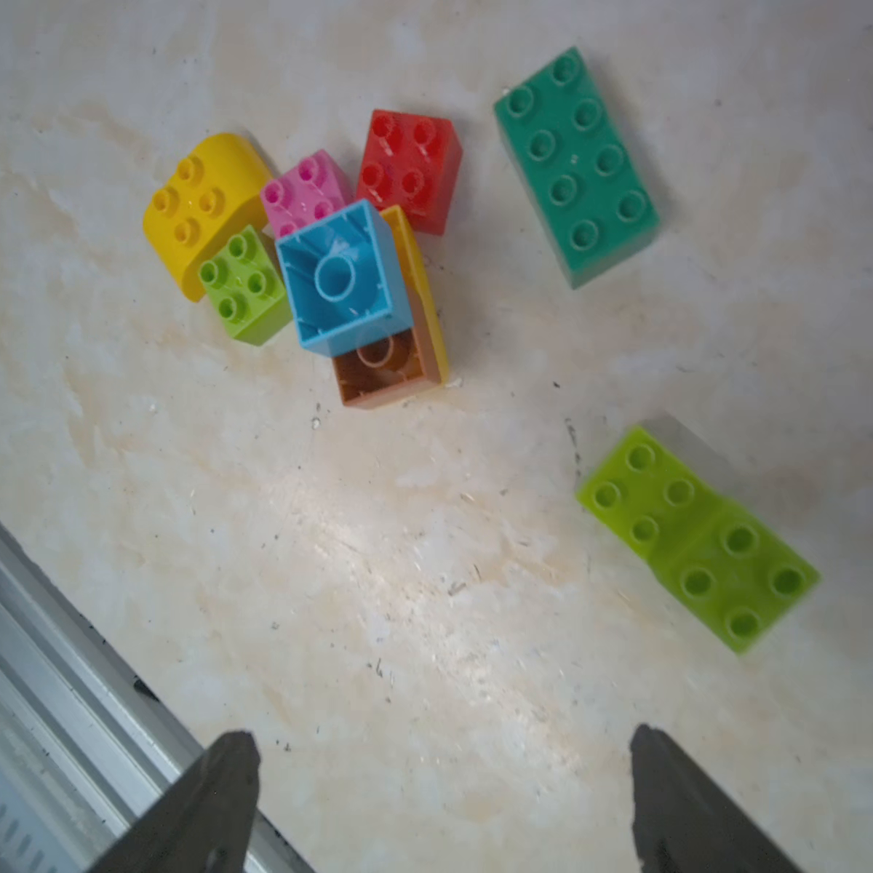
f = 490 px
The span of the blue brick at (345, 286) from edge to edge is 1.4 in.
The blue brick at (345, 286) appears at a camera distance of 6.1 in.
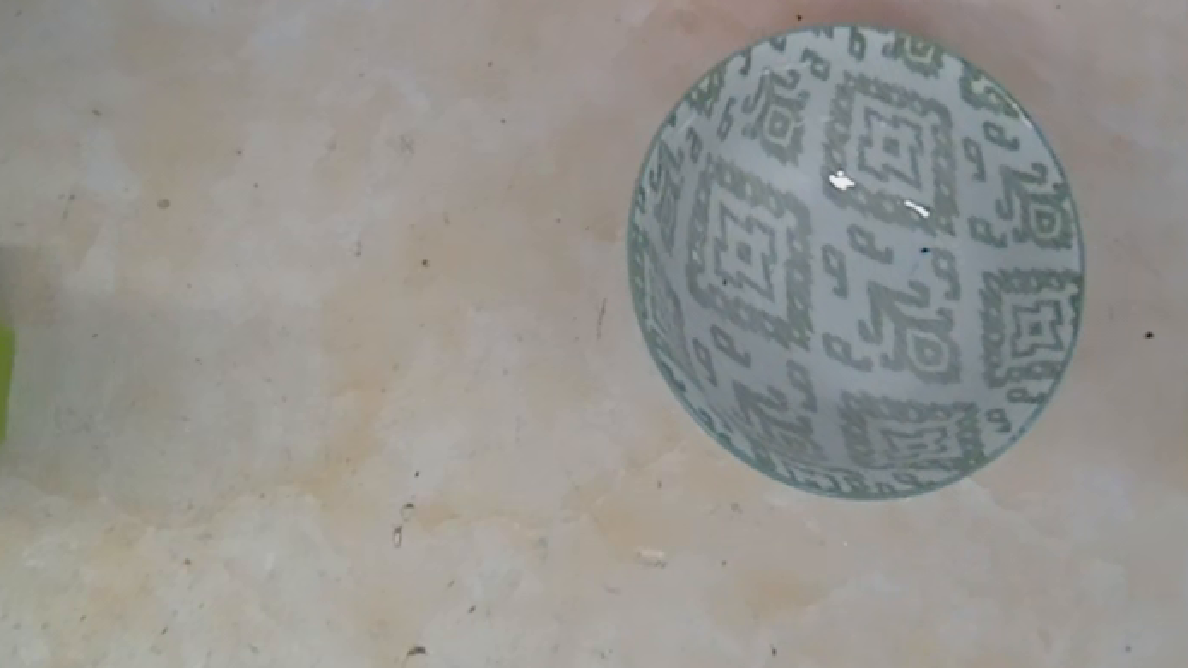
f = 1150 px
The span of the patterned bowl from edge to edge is 4.9 in.
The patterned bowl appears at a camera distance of 13.4 in.
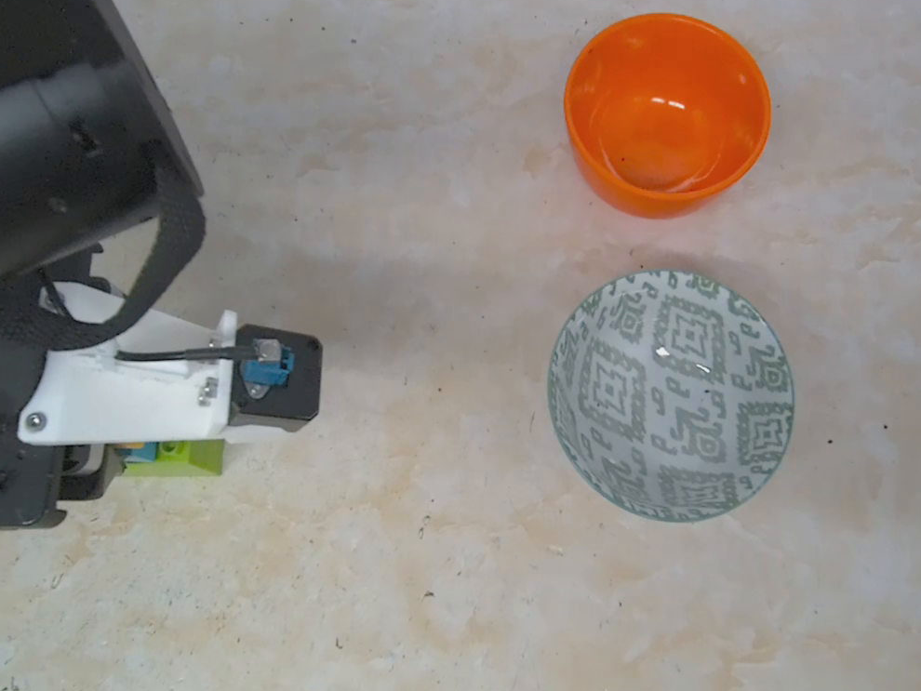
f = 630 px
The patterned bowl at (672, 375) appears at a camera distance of 13.0 in.
